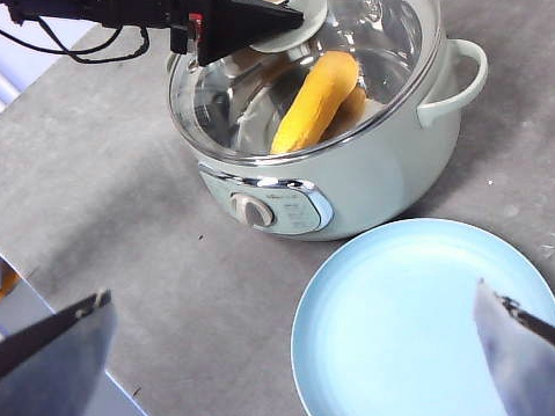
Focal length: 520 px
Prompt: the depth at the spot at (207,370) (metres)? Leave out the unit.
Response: 0.461

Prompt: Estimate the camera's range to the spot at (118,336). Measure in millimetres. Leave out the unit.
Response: 517

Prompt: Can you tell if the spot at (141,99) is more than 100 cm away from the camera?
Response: No.

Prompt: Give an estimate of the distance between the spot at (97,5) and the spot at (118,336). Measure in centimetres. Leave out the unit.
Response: 31.2

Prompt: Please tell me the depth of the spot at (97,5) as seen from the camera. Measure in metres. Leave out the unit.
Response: 0.342

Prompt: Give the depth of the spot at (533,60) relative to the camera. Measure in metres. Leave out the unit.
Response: 0.508

